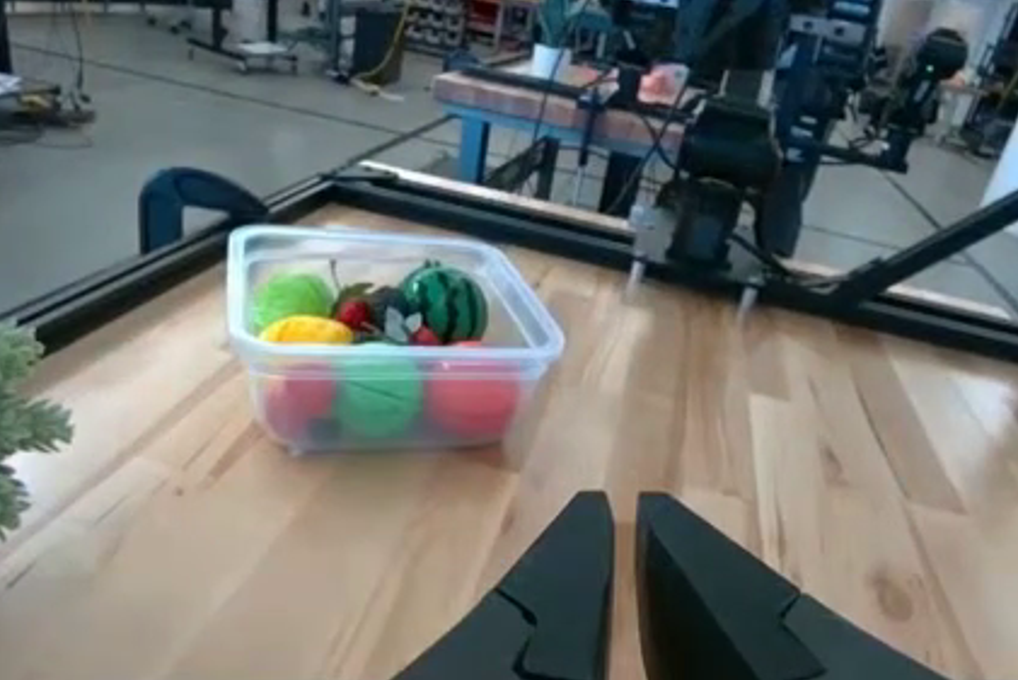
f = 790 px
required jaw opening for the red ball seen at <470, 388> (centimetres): 4.9
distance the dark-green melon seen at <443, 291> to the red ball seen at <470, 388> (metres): 0.103
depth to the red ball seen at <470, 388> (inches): 15.7
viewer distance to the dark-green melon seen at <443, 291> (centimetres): 47.8
